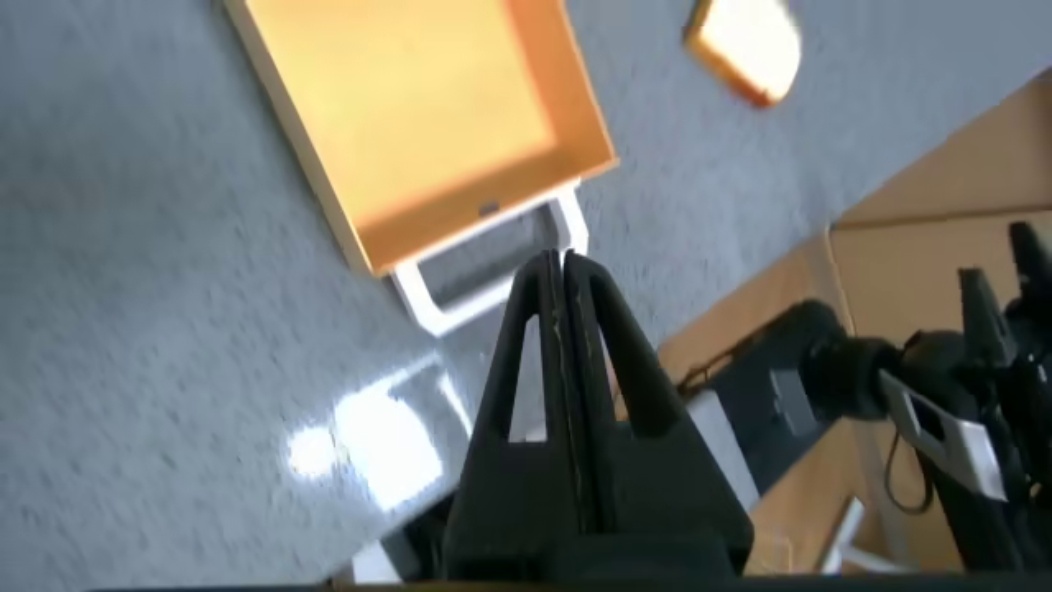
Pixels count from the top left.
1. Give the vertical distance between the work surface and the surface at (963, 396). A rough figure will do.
13cm.
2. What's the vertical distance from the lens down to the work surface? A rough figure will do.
36cm.
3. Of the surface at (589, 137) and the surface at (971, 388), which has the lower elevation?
The surface at (589, 137).
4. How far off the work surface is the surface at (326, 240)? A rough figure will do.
0cm.
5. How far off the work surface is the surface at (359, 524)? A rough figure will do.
0cm.
